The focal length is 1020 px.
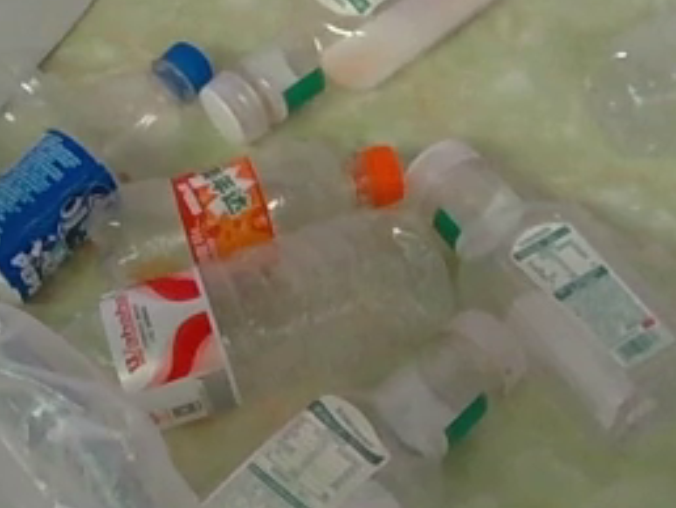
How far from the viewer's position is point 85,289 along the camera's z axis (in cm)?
53.5

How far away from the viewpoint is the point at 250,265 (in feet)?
1.534

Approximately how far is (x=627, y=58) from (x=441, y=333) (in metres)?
0.193

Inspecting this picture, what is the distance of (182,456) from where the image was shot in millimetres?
478

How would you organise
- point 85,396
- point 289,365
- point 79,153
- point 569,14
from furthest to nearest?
point 569,14 > point 79,153 > point 289,365 > point 85,396

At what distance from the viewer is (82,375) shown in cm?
19.5

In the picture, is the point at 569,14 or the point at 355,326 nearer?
the point at 355,326

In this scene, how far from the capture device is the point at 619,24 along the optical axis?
24.19 inches

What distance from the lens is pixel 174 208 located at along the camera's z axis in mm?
493

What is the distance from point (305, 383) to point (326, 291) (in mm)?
46

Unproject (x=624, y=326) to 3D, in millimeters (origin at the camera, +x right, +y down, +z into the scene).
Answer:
(116, 30, 440)

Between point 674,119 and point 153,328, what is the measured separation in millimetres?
304

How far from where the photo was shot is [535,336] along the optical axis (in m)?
0.461

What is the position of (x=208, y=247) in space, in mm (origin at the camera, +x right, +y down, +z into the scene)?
(-63, -3, 487)

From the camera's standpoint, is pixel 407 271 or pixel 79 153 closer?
pixel 407 271

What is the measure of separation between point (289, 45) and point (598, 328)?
239mm

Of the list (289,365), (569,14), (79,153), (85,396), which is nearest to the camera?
(85,396)

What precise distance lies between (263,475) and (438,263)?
133 mm

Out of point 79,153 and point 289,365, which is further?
point 79,153

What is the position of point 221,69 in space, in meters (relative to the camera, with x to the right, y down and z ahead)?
(-0.072, -0.112, 0.619)

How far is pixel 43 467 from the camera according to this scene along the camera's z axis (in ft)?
0.619

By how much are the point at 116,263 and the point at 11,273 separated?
0.053 m

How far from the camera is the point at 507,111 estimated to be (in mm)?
584
